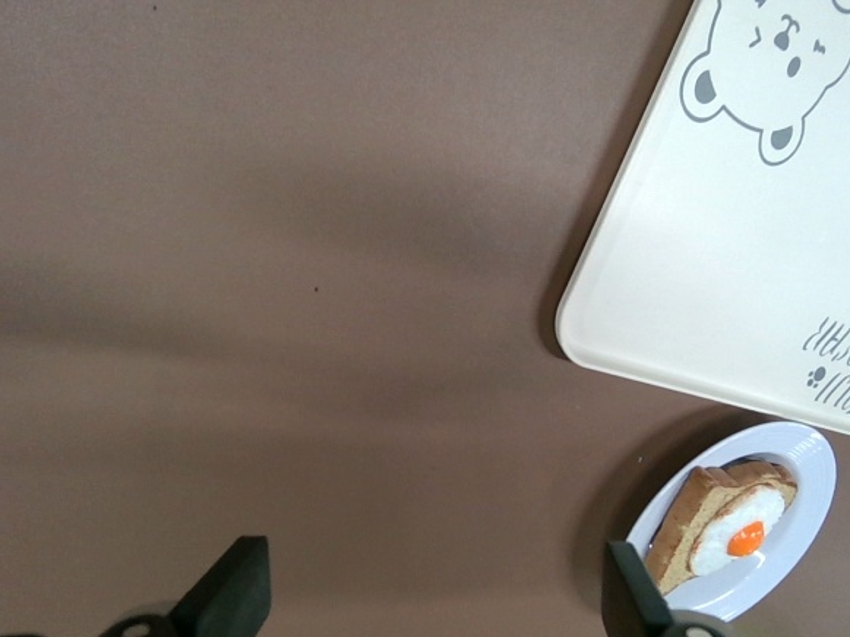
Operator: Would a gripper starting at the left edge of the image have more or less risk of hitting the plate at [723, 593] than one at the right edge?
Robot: less
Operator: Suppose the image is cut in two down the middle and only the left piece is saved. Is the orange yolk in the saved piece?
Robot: no
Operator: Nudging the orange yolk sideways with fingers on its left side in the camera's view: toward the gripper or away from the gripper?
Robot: away from the gripper
